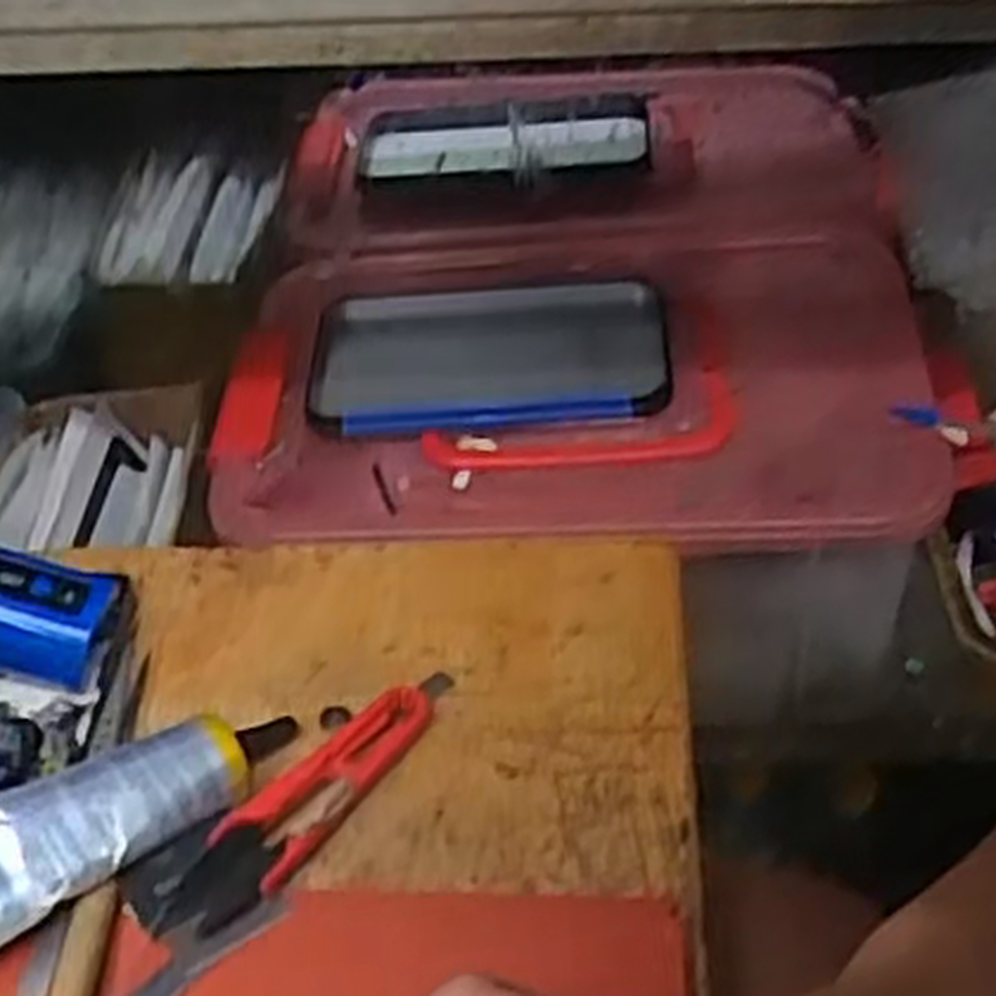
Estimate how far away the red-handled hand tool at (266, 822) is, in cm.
43.6
